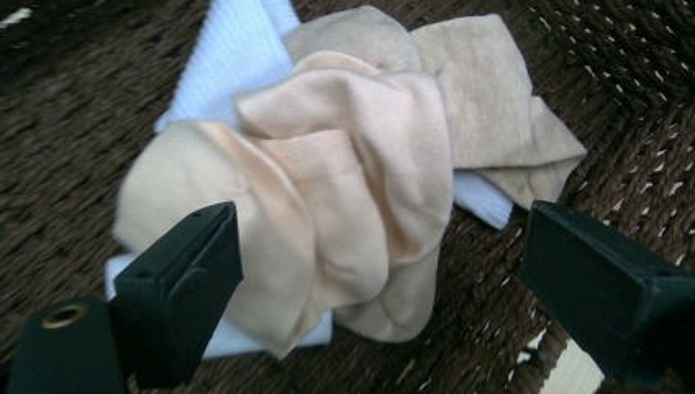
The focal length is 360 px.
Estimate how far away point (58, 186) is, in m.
0.157
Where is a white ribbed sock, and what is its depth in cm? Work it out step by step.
Pixel: (479, 197)
Endpoints: (472, 210), (489, 182)
Apparent size = √((489 − 472)² + (210 − 182)²) = 33 px
Real size ≈ 1.8 cm
Distance from the camera = focal length × real size / apparent size = 360 × 1.8 / 33 = 19.6 cm
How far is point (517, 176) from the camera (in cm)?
19.0
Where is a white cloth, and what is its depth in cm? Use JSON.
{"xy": [230, 342], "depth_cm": 14.9}
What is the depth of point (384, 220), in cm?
14.2
